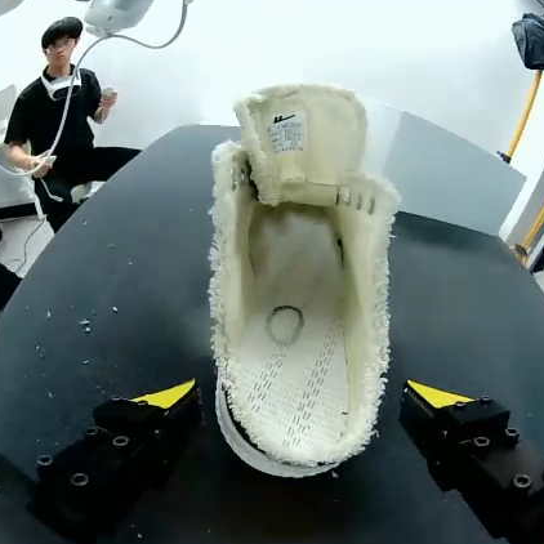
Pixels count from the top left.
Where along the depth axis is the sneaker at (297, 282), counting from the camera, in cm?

Approximately 19.5 cm.

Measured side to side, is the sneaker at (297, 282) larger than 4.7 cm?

Yep.

